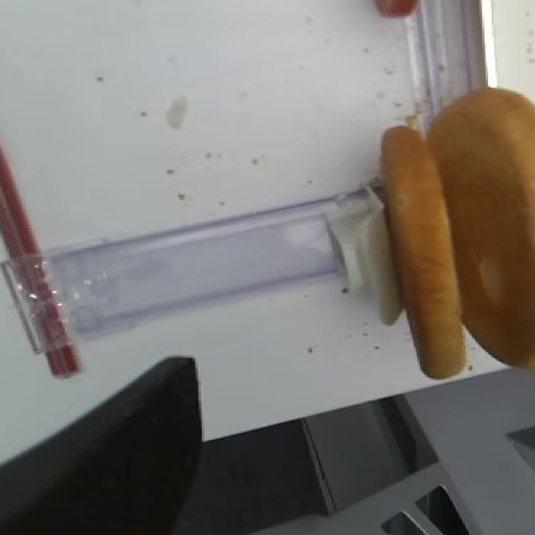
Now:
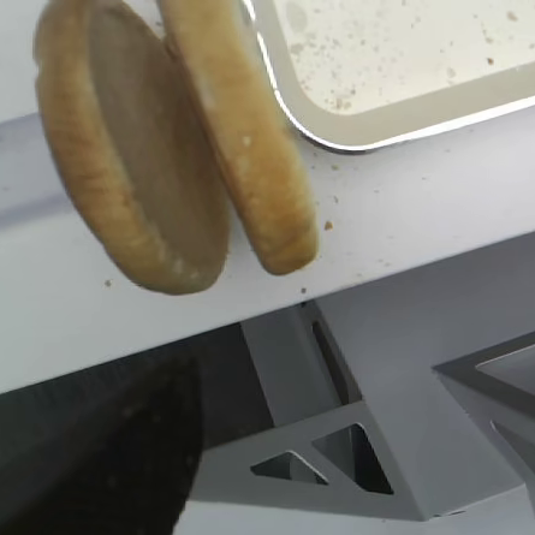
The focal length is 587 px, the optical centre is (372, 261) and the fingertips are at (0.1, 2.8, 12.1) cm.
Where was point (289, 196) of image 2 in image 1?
out of view
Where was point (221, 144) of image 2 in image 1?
out of view
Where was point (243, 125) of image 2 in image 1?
out of view
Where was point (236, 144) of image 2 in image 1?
out of view
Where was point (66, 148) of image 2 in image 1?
[424, 267]
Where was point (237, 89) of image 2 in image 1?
out of view
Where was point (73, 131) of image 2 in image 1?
[432, 255]
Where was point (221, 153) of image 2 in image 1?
out of view
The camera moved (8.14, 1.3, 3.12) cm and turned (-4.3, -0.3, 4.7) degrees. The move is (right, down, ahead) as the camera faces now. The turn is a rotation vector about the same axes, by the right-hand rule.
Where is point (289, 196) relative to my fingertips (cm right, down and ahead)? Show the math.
Same point in image 1: out of view, so can't triangulate
Depth by eye ~ 13.6 cm
Right of the camera = (x - centre x) * depth / focal length = (289 - 372) * 13.6 / 587 = -1.9 cm
Down from the camera = (y - centre y) * depth / focal length = (196 - 261) * 13.6 / 587 = -1.5 cm
Offset = (right, down, depth) - fingertips = (-1.9, -1.5, 13.6) - (0.1, 2.8, 12.1) = (-2.0, -4.3, 1.5) cm
Between the fingers? no
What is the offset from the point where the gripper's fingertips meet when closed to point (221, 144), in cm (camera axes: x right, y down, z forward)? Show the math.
Same point in image 1: out of view, so can't triangulate
Depth by eye ~ 13.1 cm
Right of the camera = (x - centre x) * depth / focal length = (221 - 372) * 13.1 / 587 = -3.4 cm
Down from the camera = (y - centre y) * depth / focal length = (144 - 261) * 13.1 / 587 = -2.6 cm
Offset = (right, down, depth) - fingertips = (-3.4, -2.6, 13.1) - (0.1, 2.8, 12.1) = (-3.5, -5.4, 1.0) cm
Between the fingers? no
